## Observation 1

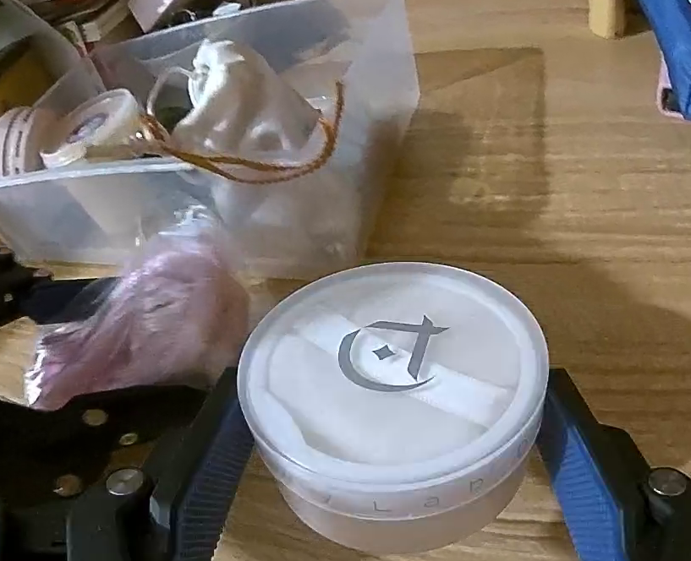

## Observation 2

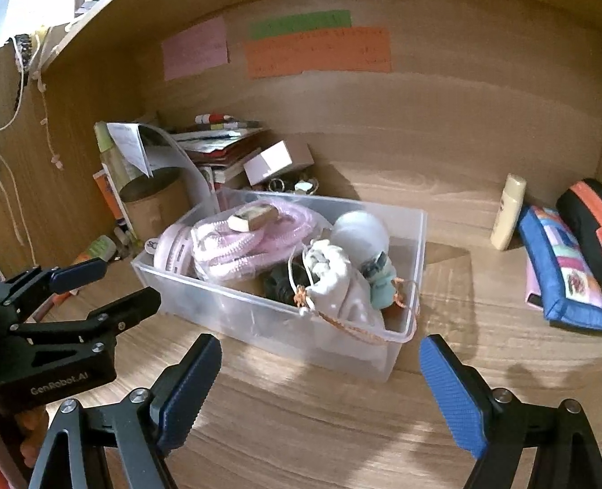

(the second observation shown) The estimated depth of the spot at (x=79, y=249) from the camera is 373 mm.
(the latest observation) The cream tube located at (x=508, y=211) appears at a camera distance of 269 mm.
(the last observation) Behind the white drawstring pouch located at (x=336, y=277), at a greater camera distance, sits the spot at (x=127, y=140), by 95 mm.
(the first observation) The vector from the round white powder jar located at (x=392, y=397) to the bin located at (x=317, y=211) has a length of 110 mm.
